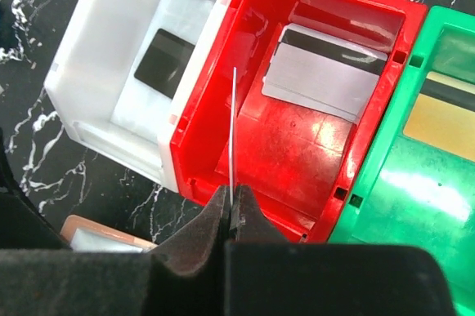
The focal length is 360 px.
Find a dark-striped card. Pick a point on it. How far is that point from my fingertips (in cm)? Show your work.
Where the fingertips would meet: at (232, 192), depth ≈ 14.9 cm
Dark-striped card: at (165, 58), depth ≈ 33.1 cm
Forward = object depth - fingertip depth = 33.1 - 14.9 = 18.2 cm
Right of the fingertips ≈ -7.3 cm
Down from the fingertips ≈ -10.4 cm
Distance = sqrt(forward^2 + right^2 + down^2) = sqrt(18.2^2 + (-7.3)^2 + (-10.4)^2) = 22.2 cm
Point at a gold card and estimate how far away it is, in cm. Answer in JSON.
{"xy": [474, 124], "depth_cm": 26.1}
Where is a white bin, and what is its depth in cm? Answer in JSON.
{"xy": [100, 49], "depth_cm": 29.9}
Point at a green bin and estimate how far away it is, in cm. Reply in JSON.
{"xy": [427, 197], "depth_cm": 26.7}
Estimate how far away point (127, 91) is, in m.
0.340
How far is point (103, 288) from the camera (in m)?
0.031
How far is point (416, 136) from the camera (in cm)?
27.0
